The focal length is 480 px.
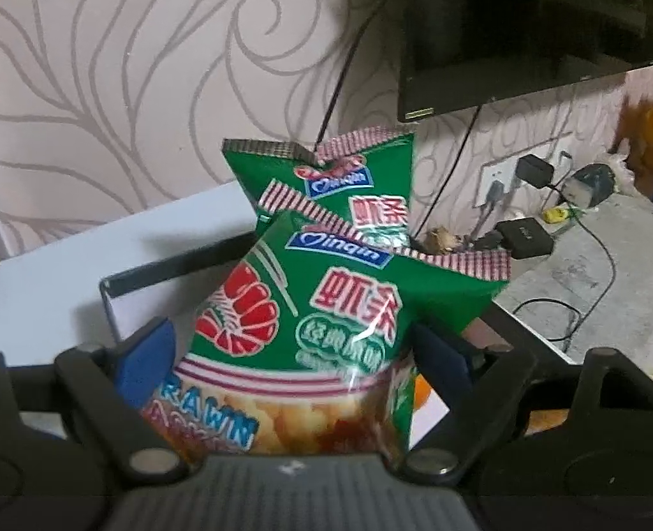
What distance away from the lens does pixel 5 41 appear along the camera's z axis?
0.306 meters

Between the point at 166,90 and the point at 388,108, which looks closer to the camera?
the point at 166,90

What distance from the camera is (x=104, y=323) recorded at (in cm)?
26.6

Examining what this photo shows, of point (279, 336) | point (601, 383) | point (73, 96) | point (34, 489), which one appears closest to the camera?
point (34, 489)

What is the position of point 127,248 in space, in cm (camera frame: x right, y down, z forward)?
(-14.3, -1.0, 32.1)

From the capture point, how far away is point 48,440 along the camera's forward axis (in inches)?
2.45

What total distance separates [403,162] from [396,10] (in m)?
0.377

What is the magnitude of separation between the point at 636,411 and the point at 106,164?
475 millimetres

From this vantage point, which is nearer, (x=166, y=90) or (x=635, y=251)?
(x=166, y=90)

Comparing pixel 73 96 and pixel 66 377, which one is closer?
pixel 66 377

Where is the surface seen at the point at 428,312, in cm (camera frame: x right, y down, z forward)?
(3.1, 1.5, 14.2)

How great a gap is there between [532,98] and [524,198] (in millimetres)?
234

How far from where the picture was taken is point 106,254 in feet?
1.036

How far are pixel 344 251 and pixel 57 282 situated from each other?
0.786 ft

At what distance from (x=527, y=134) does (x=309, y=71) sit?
521 millimetres

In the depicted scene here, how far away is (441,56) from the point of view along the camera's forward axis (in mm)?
492

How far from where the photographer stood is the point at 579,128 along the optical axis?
0.953 metres

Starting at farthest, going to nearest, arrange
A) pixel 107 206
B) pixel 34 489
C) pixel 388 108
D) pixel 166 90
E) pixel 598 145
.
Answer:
pixel 598 145 > pixel 388 108 > pixel 107 206 > pixel 166 90 > pixel 34 489

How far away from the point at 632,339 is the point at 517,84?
49.8cm

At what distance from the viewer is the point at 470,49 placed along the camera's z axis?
51.2 cm

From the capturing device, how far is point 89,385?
0.080 m

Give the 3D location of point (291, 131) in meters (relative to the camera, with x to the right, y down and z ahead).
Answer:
(-0.041, -0.157, 0.539)

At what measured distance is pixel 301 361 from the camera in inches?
5.04
